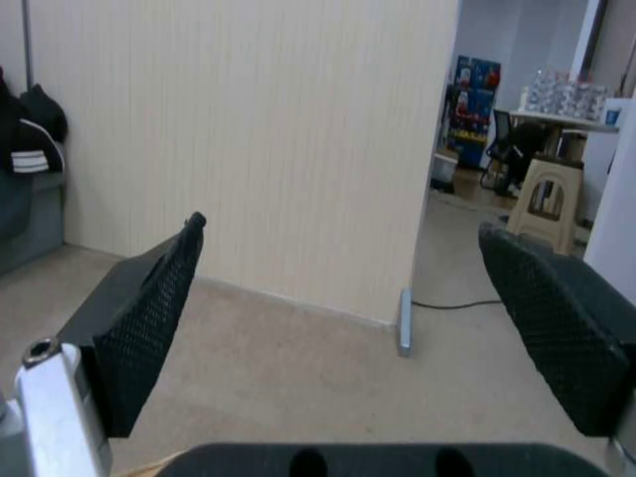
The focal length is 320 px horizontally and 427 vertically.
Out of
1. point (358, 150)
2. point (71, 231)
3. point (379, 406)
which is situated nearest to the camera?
point (379, 406)

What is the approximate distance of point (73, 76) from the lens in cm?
103.0

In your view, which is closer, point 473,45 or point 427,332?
point 427,332

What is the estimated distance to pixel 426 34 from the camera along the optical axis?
0.90m

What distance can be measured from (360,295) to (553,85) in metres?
2.52

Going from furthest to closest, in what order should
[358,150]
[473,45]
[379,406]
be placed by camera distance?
[473,45] > [358,150] > [379,406]

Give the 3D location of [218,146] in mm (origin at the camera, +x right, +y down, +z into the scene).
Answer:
(-323, -220, 1024)

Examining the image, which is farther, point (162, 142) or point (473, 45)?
point (473, 45)

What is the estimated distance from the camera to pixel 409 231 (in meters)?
1.01

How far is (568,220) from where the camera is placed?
1.93 metres

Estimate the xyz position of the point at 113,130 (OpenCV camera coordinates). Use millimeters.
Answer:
(-678, -266, 1052)

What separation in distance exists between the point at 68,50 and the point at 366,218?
3.361ft

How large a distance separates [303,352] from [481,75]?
6812 mm

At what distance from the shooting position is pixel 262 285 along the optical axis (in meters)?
1.10

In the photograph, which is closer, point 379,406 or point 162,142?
point 379,406

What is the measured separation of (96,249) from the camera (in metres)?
1.15

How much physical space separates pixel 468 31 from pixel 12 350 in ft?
23.47

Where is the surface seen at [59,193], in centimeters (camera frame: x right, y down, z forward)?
(-88.8, -11.5, 109.0)

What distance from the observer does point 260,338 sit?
2.943 ft

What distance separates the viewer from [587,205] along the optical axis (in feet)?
10.29

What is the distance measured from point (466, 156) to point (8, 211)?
6.83 metres

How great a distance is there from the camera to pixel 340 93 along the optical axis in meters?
0.95

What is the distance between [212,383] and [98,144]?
2.521 ft
